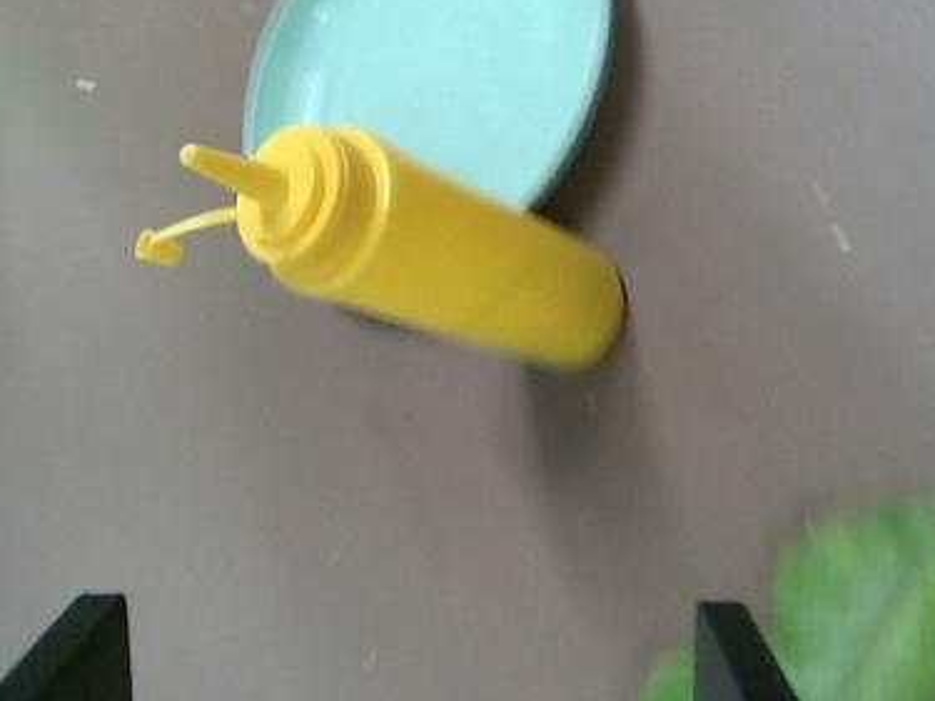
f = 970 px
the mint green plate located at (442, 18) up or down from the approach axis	Up.
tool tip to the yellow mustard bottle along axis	93 mm.
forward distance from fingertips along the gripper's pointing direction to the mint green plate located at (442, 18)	294 mm.
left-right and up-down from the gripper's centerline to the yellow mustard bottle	20 mm to the left, 60 mm up.
